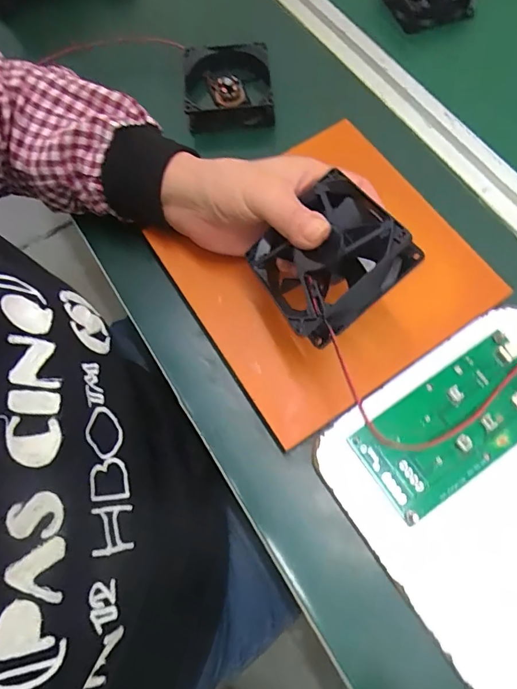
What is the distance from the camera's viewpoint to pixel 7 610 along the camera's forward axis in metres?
0.185

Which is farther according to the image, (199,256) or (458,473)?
(199,256)

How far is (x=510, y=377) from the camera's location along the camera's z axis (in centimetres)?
29.6

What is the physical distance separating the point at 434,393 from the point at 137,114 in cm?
29.1

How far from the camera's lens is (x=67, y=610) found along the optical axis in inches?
7.87

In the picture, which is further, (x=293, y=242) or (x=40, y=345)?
(x=293, y=242)

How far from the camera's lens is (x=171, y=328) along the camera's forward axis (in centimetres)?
34.5

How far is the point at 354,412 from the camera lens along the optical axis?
30.7 centimetres

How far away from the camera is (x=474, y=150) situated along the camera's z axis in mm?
383

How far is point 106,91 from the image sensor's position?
0.321 meters

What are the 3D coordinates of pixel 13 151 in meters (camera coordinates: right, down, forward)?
(-0.182, -0.144, 0.334)

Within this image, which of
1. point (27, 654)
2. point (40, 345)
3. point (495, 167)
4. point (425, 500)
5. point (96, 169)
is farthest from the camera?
point (495, 167)

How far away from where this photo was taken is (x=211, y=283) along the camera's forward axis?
1.072 feet

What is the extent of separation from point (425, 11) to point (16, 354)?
48.3cm

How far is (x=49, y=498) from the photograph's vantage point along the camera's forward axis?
0.208 meters

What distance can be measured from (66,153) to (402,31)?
38.3cm

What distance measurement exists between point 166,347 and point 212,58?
0.294 m

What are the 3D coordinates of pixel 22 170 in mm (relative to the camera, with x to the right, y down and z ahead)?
(-179, -132, 341)

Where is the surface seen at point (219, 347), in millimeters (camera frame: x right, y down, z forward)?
(-27, 2, 318)

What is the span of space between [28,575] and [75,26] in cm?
60.0

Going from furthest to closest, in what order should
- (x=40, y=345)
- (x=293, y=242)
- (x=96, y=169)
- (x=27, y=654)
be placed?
1. (x=96, y=169)
2. (x=293, y=242)
3. (x=40, y=345)
4. (x=27, y=654)

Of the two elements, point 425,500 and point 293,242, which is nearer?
point 293,242

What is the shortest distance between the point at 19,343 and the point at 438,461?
0.252 metres
